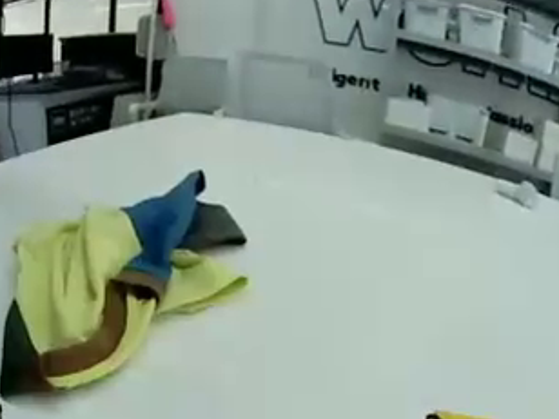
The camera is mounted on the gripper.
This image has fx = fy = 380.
<question>Depth to point x=405, y=167, please. Measure in inches.</question>
<answer>37.3 inches</answer>
<question>distance point x=280, y=187 and point x=405, y=167
Measure in inches.</question>
<answer>17.7 inches</answer>
<question>closer to camera: point x=340, y=332 or point x=280, y=187?</question>
<answer>Point x=340, y=332</answer>
<question>Distance from point x=343, y=144 to point x=309, y=77? Measure in inches.</question>
<answer>29.2 inches</answer>
<question>I want to know how far point x=343, y=144 is from the camera. Measure in inches.</question>
<answer>43.4 inches</answer>
<question>How far from point x=40, y=104 is point x=340, y=332? Measure in inches.</question>
<answer>89.1 inches</answer>
<question>What's the z-distance of point x=309, y=77 from the camera? Measure in inches.</question>
<answer>67.4 inches</answer>
